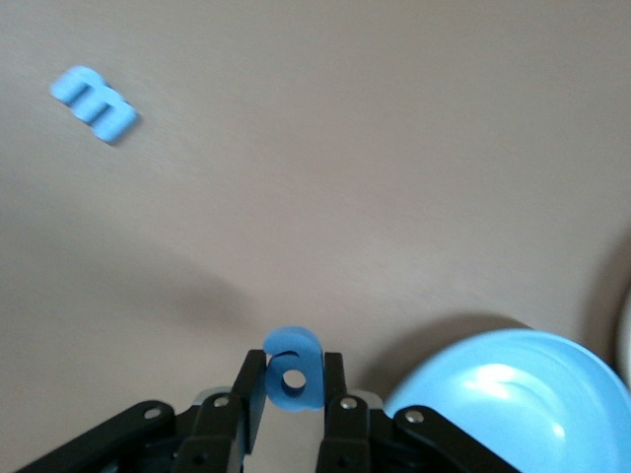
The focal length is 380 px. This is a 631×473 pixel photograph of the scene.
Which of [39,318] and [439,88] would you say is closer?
[39,318]

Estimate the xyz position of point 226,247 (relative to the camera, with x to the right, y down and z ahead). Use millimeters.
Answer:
(-53, 4, 221)

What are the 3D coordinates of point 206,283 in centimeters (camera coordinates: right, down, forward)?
(-6.5, 2.5, 22.0)

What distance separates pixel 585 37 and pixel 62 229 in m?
0.354

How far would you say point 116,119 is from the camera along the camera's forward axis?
0.660 feet

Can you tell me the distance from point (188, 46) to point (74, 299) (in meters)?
0.154

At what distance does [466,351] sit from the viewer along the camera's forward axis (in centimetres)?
23.0

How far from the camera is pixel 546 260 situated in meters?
0.262

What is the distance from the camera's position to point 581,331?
0.884 ft

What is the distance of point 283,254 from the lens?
228mm

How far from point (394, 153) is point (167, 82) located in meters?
0.139

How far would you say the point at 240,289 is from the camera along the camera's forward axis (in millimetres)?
224

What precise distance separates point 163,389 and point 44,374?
0.204ft

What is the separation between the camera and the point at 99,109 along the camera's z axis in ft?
0.654

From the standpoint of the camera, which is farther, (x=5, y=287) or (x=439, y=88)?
(x=439, y=88)

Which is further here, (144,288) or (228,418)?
(144,288)

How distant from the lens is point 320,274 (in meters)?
0.233

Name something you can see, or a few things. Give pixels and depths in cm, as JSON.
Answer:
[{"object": "round matte blue plate", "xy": [512, 394], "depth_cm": 25.4}]
